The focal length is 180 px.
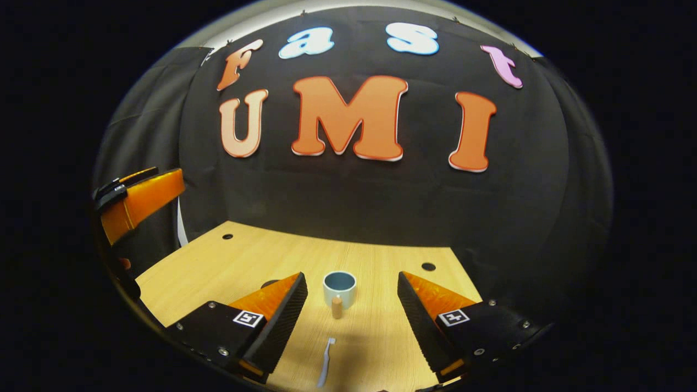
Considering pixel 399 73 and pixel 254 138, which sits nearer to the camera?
pixel 399 73

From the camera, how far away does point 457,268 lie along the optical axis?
0.452 metres

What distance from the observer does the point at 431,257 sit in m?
0.532

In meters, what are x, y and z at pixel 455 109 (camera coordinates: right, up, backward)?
(0.318, 0.298, -0.394)

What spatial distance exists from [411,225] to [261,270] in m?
0.518

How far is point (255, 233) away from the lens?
656 millimetres

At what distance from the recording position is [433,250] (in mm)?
571

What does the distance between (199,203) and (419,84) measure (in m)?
1.049

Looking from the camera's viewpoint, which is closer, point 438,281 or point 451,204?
point 438,281

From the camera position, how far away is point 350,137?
49.0cm

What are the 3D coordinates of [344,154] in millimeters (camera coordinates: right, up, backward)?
(-12, 141, -516)

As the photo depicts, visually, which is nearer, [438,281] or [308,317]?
[308,317]

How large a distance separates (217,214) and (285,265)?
51.1 cm

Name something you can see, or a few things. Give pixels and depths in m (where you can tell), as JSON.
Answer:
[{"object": "table", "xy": [381, 261], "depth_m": 0.524}, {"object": "pale toothbrush", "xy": [325, 369]}, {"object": "blue-lined cup", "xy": [339, 288]}]

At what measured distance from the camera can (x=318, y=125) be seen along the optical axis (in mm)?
493

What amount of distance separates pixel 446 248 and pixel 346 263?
388 millimetres

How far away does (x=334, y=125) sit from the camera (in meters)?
0.484

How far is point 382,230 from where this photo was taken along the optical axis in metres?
0.594
